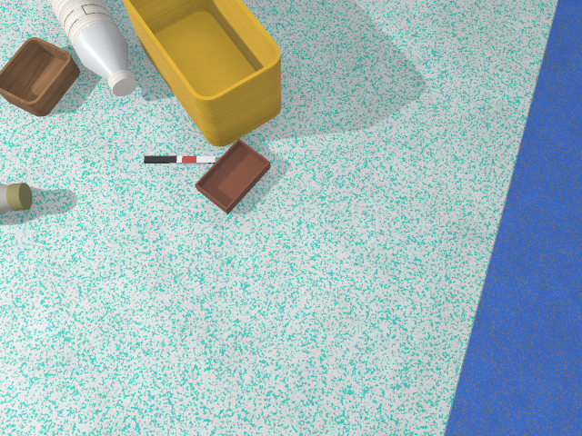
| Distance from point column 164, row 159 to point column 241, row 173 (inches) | 3.7 |
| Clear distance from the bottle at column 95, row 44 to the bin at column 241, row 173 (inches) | 5.4 |
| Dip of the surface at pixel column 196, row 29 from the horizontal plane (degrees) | 0 |
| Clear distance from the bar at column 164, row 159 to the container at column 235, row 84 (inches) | 0.6 |
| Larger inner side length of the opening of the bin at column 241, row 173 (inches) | 2.8 |
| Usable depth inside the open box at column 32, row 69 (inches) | 1.0 |
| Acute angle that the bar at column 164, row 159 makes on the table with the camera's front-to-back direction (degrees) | 89 |
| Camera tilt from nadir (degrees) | 19 |
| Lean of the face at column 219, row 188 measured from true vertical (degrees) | 90 |
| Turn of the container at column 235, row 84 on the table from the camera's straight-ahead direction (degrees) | 36 |
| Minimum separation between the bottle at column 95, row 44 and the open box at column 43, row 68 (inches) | 0.3 |
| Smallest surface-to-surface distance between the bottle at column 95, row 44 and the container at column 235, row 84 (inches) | 0.6 |
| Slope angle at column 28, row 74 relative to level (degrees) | 1 |
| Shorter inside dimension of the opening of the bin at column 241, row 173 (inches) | 1.7 |
